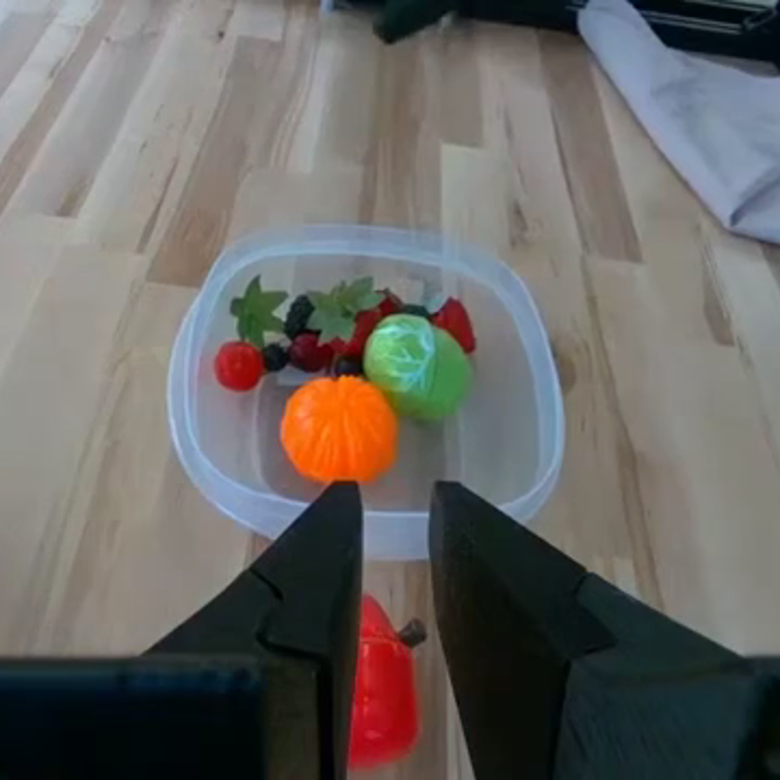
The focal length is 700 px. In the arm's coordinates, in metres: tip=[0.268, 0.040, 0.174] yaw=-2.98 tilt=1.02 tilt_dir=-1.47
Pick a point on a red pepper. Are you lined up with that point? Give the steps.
Red pepper: at (378, 672)
Where the gripper would land, going straight down: (322, 768)
Error right in the picture ~ 0.016 m
Error up in the picture ~ 0.023 m
Picture right, in the arm's axes = (cos(yaw), sin(yaw)) = (cos(-2.98), sin(-2.98)) = (-0.987, -0.161)
Picture up, in the arm's axes = (-sin(yaw), cos(yaw)) = (0.161, -0.987)
Move = error right * picture right + error up * picture up = 0.016 * (-0.987, -0.161) + 0.023 * (0.161, -0.987) = (-0.012, -0.025) m
Goal = tip + move = (0.268, 0.040) + (-0.012, -0.025) = (0.256, 0.015) m
Distance to move = sqrt((-0.012)**2 + (-0.025)**2) = 0.028 m
Lined up (within 0.02 m)? 0.028 >= 0.02, so no
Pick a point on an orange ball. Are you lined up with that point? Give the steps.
Orange ball: at (339, 430)
Where the gripper would land, going straight down: (322, 768)
Error right in the picture ~ 0.002 m
Error up in the picture ~ 0.124 m
Picture right, in the arm's axes = (cos(yaw), sin(yaw)) = (cos(-2.98), sin(-2.98)) = (-0.987, -0.161)
Picture up, in the arm's axes = (-sin(yaw), cos(yaw)) = (0.161, -0.987)
Move = error right * picture right + error up * picture up = 0.002 * (-0.987, -0.161) + 0.124 * (0.161, -0.987) = (0.018, -0.123) m
Goal = tip + move = (0.268, 0.040) + (0.018, -0.123) = (0.286, -0.083) m
Distance to move = sqrt(0.018**2 + (-0.123)**2) = 0.124 m
Lined up (within 0.02 m)? 0.124 >= 0.02, so no
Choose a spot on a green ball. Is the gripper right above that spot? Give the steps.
Green ball: at (419, 362)
Where the gripper would land, going straight down: (322, 768)
Error right in the picture ~ 0.038 m
Error up in the picture ~ 0.156 m
Picture right, in the arm's axes = (cos(yaw), sin(yaw)) = (cos(-2.98), sin(-2.98)) = (-0.987, -0.161)
Picture up, in the arm's axes = (-sin(yaw), cos(yaw)) = (0.161, -0.987)
Move = error right * picture right + error up * picture up = 0.038 * (-0.987, -0.161) + 0.156 * (0.161, -0.987) = (-0.012, -0.160) m
Goal = tip + move = (0.268, 0.040) + (-0.012, -0.160) = (0.256, -0.120) m
Distance to move = sqrt((-0.012)**2 + (-0.160)**2) = 0.160 m
Lined up (within 0.02 m)? 0.160 >= 0.02, so no
